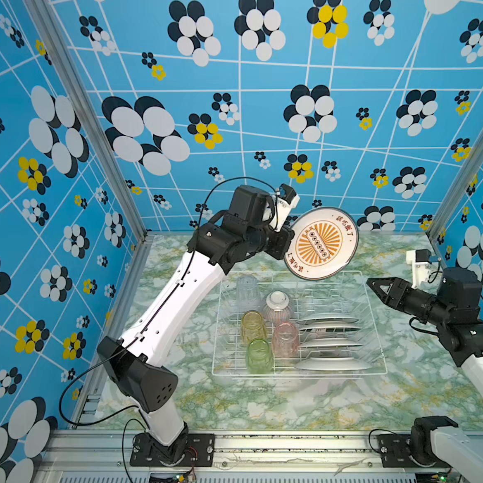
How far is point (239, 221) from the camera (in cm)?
53.3
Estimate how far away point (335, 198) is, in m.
1.15
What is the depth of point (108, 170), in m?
1.01
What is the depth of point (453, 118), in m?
0.91
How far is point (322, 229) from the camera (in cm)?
74.5
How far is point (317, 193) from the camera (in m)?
1.13
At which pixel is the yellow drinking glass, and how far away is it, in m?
(252, 323), 0.936 m
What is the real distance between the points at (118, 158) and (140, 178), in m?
0.09
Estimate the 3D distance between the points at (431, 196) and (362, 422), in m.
0.82
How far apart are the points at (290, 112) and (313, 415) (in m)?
0.86
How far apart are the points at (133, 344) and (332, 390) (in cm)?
60.5
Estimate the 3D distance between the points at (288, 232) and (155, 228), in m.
0.81
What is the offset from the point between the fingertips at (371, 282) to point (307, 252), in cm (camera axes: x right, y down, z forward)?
-15.3, -7.4, 2.4
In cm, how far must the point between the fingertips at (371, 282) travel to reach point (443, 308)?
17.5
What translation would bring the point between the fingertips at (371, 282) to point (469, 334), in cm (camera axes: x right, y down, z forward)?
9.5, 7.4, -21.7
